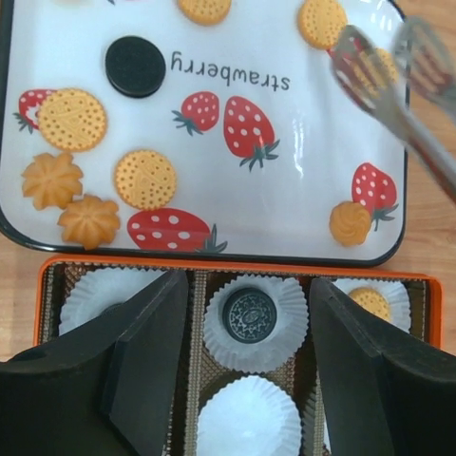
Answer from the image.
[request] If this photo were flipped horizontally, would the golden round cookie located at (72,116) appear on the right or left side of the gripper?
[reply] right
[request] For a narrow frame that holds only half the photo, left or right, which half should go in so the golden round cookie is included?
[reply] left
